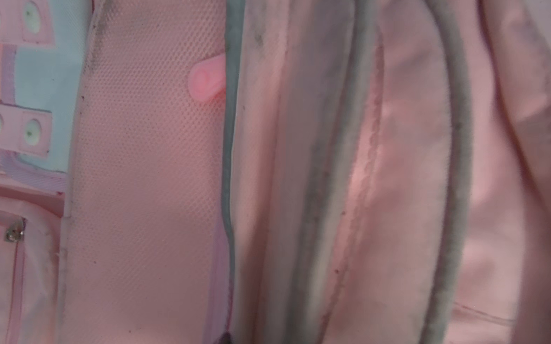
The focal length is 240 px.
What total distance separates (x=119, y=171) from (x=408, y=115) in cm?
12.6

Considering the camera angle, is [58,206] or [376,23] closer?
[376,23]

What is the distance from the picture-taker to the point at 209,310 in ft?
0.325

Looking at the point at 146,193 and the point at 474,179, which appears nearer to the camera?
the point at 474,179

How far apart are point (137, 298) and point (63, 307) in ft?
0.149

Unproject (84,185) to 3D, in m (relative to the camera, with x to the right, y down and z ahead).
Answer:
(-0.099, 0.006, 0.116)

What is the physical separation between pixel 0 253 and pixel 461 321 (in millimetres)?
242

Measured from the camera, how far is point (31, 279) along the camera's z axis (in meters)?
0.125

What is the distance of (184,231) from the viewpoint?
106mm

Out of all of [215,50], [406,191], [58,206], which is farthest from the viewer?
[58,206]

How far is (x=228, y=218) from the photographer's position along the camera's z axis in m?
0.094

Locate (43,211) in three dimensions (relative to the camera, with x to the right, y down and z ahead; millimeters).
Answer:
(-140, 22, 132)

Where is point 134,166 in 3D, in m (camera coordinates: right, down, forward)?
(-0.069, -0.002, 0.113)

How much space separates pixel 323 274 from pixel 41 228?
16.2 cm

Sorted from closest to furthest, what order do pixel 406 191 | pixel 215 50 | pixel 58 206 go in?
1. pixel 406 191
2. pixel 215 50
3. pixel 58 206

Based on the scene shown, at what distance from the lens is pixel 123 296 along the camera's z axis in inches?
4.31

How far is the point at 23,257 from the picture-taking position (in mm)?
127

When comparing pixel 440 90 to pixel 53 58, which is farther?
pixel 53 58

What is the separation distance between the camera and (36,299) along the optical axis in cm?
12.2

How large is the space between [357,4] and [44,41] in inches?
6.44

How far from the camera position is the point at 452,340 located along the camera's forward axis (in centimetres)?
8.4

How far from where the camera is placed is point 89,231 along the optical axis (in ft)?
0.376

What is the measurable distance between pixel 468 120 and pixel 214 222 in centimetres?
9.6
